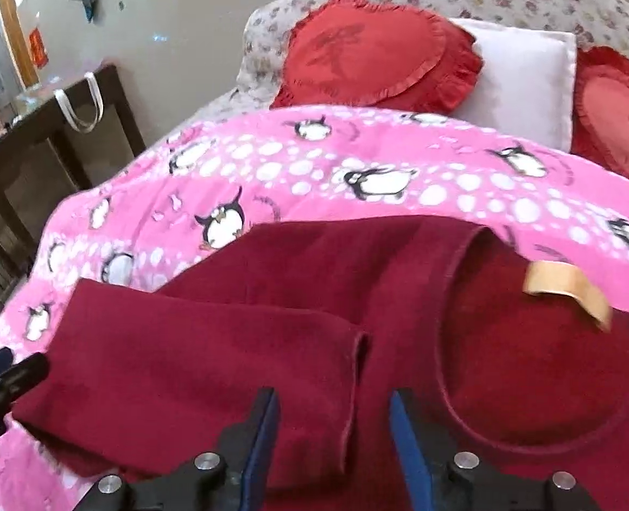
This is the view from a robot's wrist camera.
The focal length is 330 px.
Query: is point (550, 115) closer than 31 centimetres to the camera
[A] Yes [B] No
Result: [B] No
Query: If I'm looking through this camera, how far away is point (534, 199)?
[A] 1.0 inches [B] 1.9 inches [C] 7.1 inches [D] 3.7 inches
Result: [C] 7.1 inches
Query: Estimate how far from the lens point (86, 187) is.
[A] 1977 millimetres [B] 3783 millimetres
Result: [A] 1977 millimetres
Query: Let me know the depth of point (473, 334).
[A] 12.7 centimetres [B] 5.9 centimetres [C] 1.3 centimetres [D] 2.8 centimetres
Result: [A] 12.7 centimetres
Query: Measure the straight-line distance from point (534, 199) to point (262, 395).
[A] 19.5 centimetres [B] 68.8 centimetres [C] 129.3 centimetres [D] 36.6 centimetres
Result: [A] 19.5 centimetres
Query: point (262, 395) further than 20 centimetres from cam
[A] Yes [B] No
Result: [B] No
